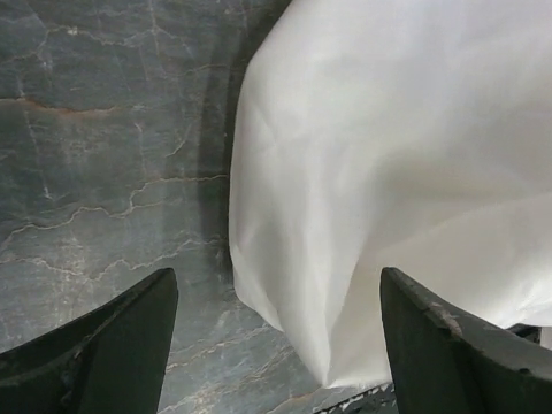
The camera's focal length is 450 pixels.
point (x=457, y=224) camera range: 23.6cm.
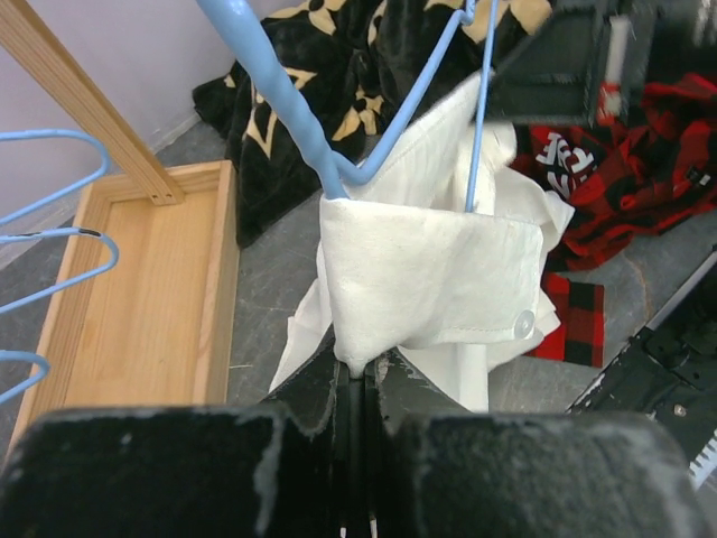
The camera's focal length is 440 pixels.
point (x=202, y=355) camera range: 50.9cm.
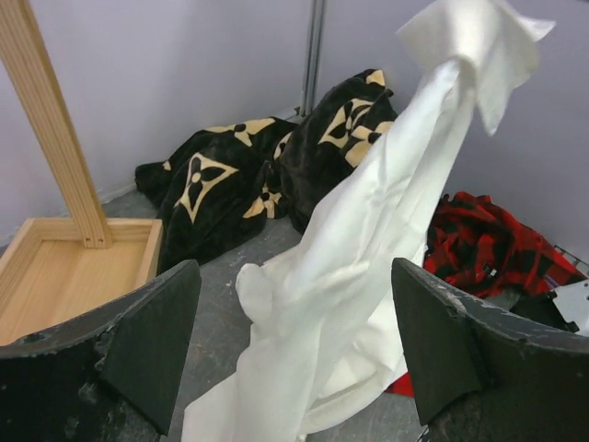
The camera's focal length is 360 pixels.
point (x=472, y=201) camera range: 67.8cm.
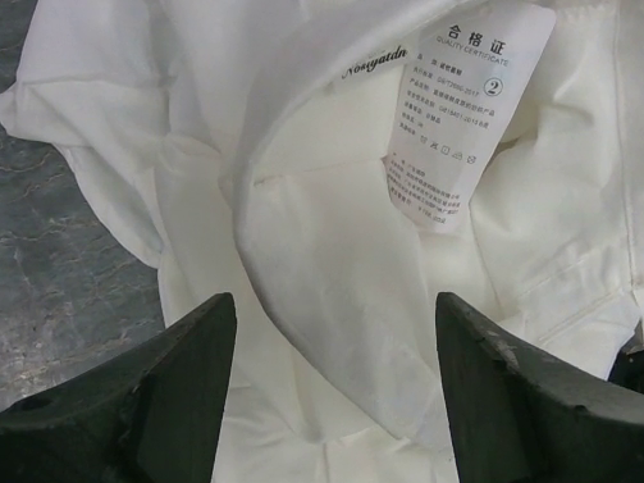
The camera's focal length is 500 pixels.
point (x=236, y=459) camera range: 23.0cm.
